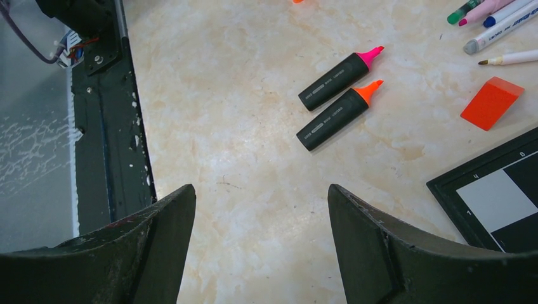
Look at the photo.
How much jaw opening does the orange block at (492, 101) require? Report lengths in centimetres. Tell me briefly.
Probably around 2.7 cm.
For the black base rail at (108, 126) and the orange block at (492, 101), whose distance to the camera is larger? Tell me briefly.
The black base rail, I'd say.
